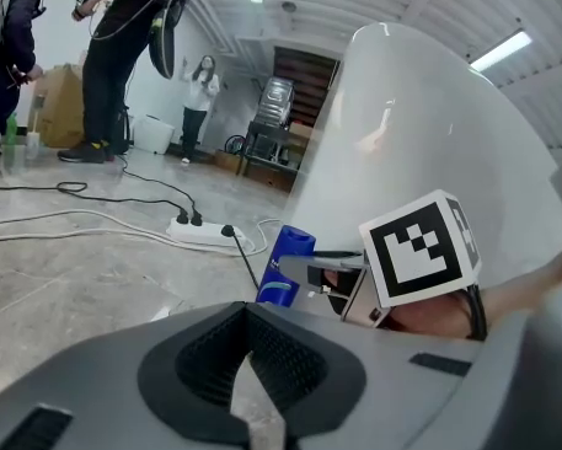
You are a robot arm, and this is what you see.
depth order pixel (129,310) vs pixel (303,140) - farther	pixel (303,140)
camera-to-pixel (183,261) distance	1.2 feet
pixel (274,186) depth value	10.4 feet
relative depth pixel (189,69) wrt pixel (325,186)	7.3 feet
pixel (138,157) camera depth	4.4 feet
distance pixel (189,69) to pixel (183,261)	13.1 feet
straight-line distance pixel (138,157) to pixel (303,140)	7.1 feet
